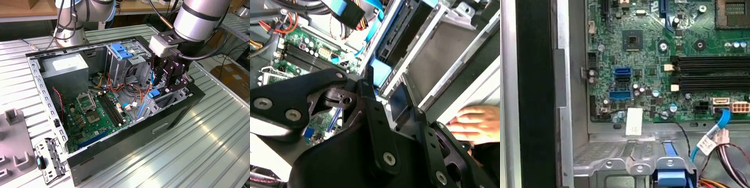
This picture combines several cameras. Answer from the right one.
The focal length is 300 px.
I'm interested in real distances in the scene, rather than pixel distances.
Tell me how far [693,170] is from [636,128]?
80mm

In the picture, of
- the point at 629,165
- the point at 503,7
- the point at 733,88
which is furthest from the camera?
the point at 503,7

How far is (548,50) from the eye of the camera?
0.16 metres

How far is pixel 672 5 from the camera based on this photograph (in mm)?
312

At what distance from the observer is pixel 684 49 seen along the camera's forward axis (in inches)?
12.20

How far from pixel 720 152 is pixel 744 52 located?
109 mm

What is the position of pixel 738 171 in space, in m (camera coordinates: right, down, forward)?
(0.115, 0.078, 0.285)

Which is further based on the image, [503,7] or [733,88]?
[503,7]

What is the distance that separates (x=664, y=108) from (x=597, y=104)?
0.07m

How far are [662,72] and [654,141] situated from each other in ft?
0.24

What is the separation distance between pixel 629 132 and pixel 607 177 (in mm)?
102

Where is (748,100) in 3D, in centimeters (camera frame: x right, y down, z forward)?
(12.9, 0.6, 29.5)

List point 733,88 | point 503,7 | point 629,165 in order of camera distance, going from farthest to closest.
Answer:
point 503,7 → point 733,88 → point 629,165

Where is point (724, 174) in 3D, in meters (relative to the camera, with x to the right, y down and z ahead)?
(0.109, 0.088, 0.311)

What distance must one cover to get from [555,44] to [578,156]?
9.4cm

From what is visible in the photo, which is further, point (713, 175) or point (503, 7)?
point (503, 7)

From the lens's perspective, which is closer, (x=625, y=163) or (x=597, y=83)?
(x=625, y=163)

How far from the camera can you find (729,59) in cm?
30.0

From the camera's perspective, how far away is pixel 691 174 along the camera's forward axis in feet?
0.57

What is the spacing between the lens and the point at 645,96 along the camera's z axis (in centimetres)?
31.2

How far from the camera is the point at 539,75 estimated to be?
162 mm

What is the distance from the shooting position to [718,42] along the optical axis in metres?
0.31

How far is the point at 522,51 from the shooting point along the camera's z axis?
16.3 cm
